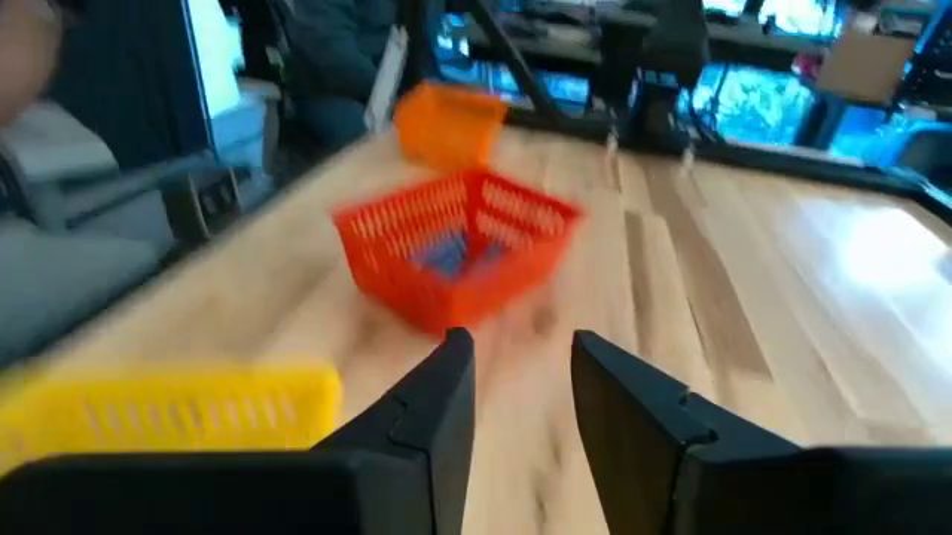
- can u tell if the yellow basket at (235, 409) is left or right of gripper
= left
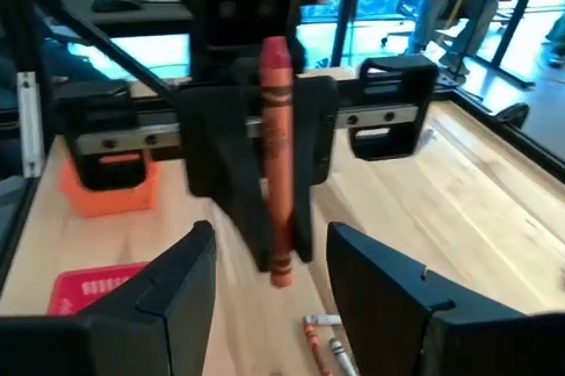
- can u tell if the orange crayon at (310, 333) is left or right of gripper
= right
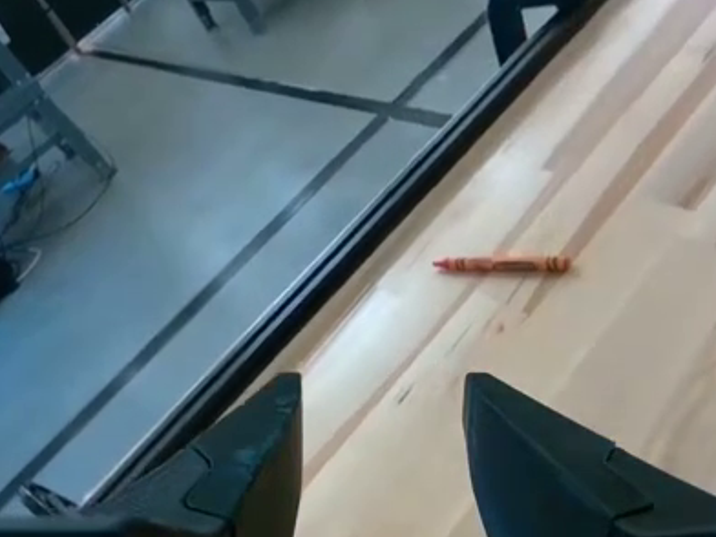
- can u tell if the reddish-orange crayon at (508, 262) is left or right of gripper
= right
